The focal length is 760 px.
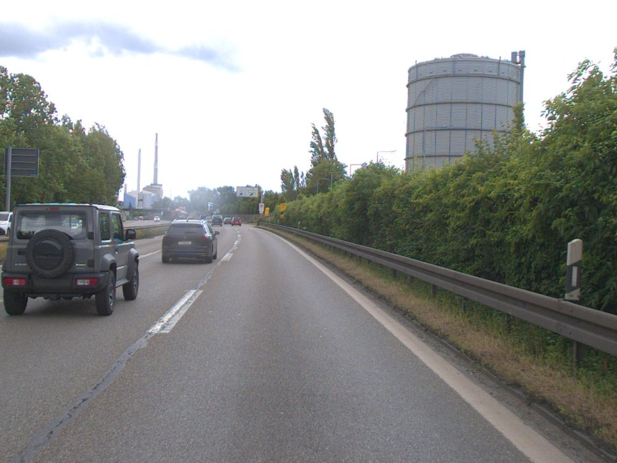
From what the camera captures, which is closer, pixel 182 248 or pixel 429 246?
pixel 429 246

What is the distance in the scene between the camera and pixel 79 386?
6.93 meters

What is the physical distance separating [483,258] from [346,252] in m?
14.5

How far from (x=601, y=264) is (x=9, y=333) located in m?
7.32

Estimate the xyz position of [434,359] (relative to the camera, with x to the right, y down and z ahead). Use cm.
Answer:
(141, 137, 858)

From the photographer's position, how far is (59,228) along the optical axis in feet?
38.1

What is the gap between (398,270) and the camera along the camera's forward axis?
52.4 feet

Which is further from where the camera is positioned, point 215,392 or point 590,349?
point 590,349

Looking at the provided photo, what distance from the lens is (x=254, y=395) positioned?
22.1ft

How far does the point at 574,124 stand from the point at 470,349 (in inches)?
104

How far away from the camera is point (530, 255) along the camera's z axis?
10.4 m

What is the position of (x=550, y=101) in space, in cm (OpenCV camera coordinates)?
(301, -154, 947)

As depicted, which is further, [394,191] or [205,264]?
[205,264]

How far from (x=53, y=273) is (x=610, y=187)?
7195 millimetres

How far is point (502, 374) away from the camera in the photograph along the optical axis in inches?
287

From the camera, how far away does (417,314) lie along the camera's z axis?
38.0 ft

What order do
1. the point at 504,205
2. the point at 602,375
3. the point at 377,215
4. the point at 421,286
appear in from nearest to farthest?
the point at 602,375 → the point at 504,205 → the point at 421,286 → the point at 377,215

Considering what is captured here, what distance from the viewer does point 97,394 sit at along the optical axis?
655 centimetres

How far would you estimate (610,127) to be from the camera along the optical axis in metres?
7.40

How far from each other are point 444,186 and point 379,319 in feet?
13.5

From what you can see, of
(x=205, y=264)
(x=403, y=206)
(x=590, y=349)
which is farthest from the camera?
(x=205, y=264)

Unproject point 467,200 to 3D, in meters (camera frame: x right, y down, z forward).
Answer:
(2.59, -0.48, 12.38)

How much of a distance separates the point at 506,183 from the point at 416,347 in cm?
253
